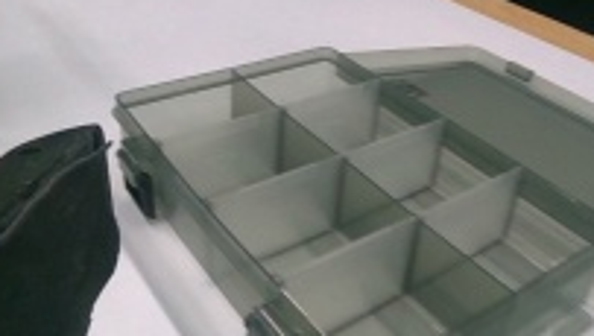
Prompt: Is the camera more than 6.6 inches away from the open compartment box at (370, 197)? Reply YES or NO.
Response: YES.

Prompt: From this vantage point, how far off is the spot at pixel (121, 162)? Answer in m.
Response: 0.294 meters from the camera.

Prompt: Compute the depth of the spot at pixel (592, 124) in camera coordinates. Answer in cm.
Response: Somewhere near 37.6 centimeters.

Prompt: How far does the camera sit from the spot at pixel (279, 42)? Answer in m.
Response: Roughly 0.475 meters from the viewpoint.

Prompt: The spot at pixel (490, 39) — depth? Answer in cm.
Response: Depth: 50.1 centimeters.

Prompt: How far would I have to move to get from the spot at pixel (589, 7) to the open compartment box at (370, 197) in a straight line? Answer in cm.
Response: roughly 130.4 centimeters

